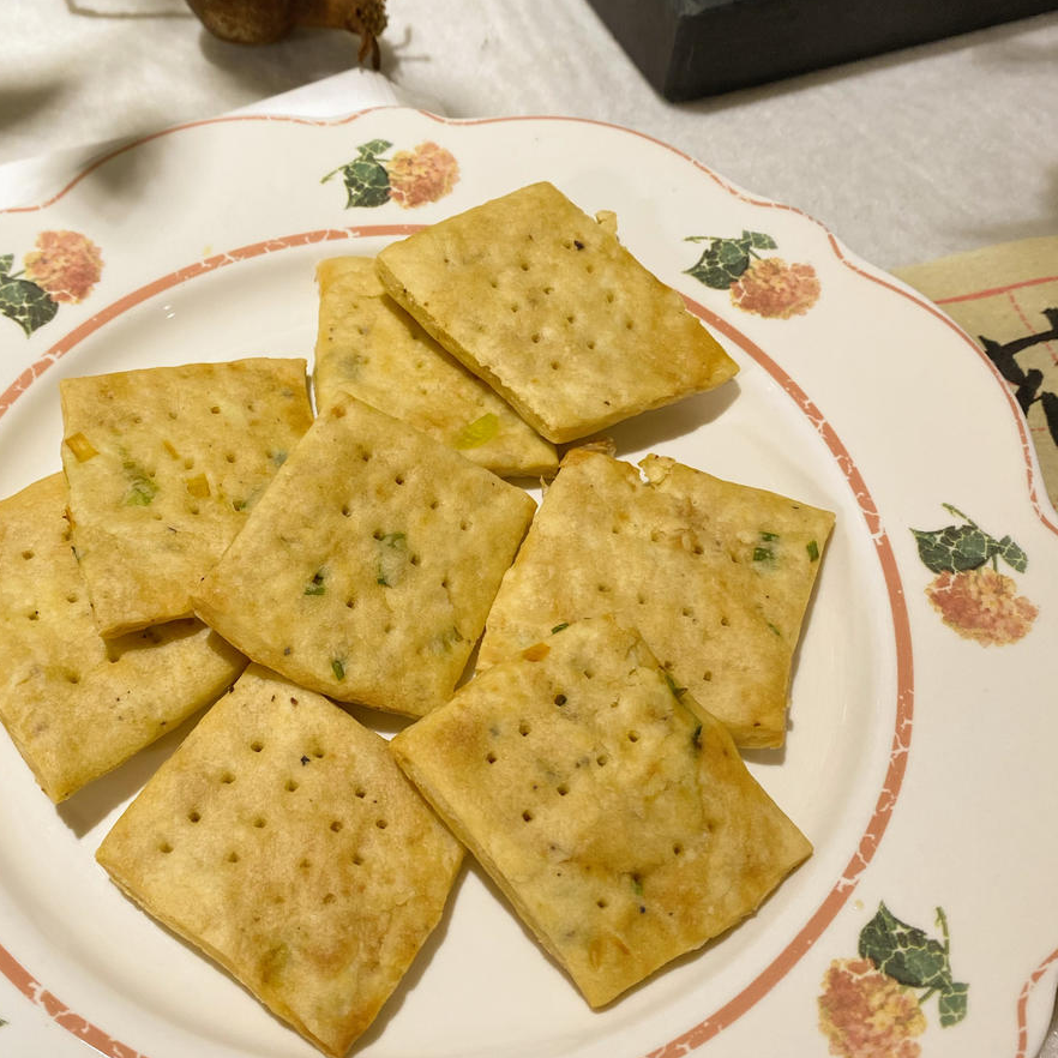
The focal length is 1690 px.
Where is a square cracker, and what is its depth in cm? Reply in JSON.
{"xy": [602, 805], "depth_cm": 27.7}
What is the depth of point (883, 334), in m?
0.336
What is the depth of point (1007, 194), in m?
0.391
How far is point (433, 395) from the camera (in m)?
0.326
